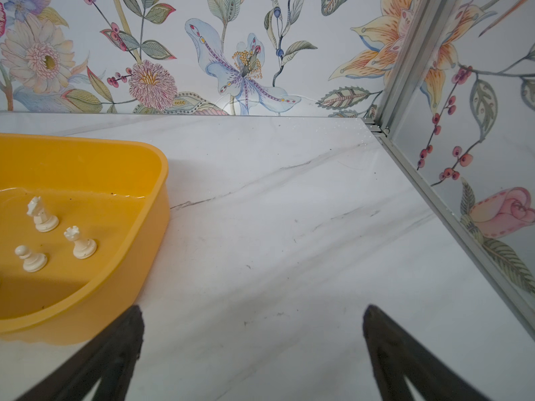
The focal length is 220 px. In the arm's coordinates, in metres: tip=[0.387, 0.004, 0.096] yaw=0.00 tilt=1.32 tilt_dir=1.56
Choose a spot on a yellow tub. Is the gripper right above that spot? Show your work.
Yellow tub: at (97, 181)
Going straight down, the gripper lands at: (245, 373)
Gap right in the image: about -0.172 m
Gap up in the image: about 0.164 m
Image right, in the arm's axes = (cos(yaw), sin(yaw)) = (cos(0.00), sin(0.00)) = (1.000, 0.000)
Image up, in the arm's axes = (-sin(yaw), cos(yaw)) = (0.000, 1.000)
Move = gap right * image right + gap up * image up = -0.172 * (1.000, 0.000) + 0.164 * (0.000, 1.000) = (-0.172, 0.164) m
Target = tip + move = (0.387, 0.004) + (-0.172, 0.164) = (0.215, 0.168) m
Length of the move = sqrt((-0.172)^2 + 0.164^2) = 0.238 m
Lined up (within 0.02 m)? 0.238 >= 0.02, so no
